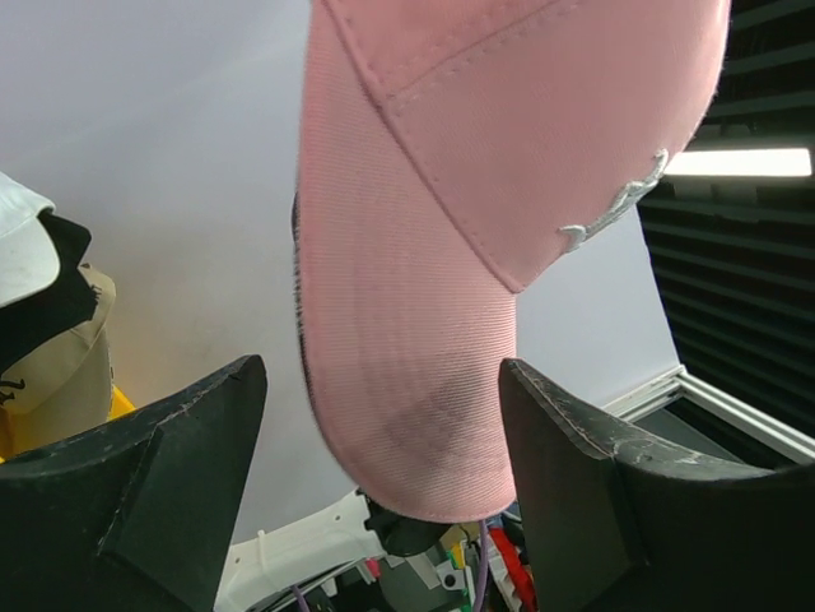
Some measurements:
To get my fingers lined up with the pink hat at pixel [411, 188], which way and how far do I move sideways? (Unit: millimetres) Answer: My estimate is 9 mm to the right.
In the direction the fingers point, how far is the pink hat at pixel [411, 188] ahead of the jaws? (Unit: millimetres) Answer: Around 22 mm to go.
